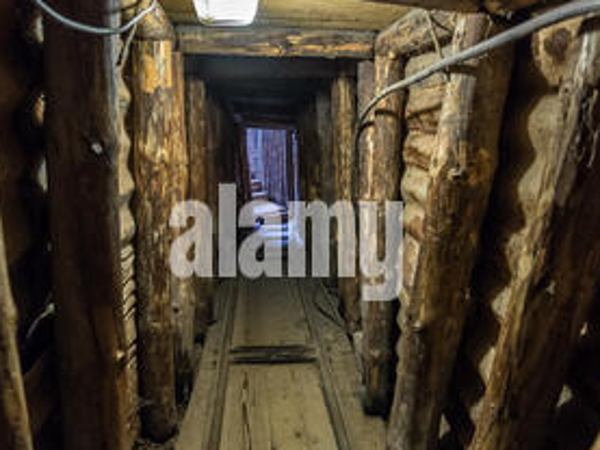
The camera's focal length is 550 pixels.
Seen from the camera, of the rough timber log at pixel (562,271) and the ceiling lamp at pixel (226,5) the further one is the ceiling lamp.
